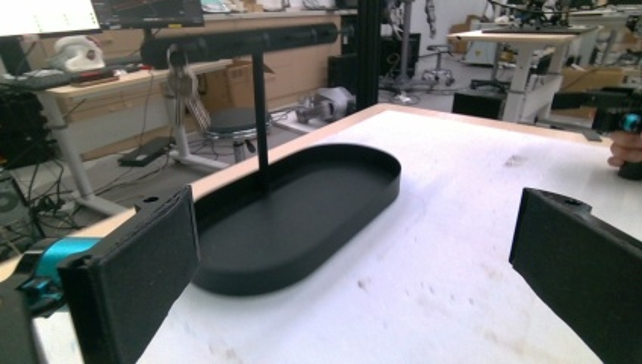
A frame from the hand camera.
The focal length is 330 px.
Depth of the tray at [364, 205] from the viewer? Round it. Answer: Approximately 34 cm
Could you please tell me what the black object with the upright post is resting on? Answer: It is resting on the white-topped table.
What's the distance between the tray at [364, 205] and point [246, 38]? Round it. Answer: Approximately 20 cm
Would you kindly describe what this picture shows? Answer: The picture shows a black oval tray with an upright post and a horizontal bar on a white tabletop, seen between two dark gripper fingers, with a cluttered workspace of desks, a stool and cables behind it.
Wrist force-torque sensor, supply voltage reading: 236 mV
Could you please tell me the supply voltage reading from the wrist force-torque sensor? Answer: The supply voltage reading is 236 mV.
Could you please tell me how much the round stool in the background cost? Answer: I'm sorry, but the photo can't show what the stool cost.
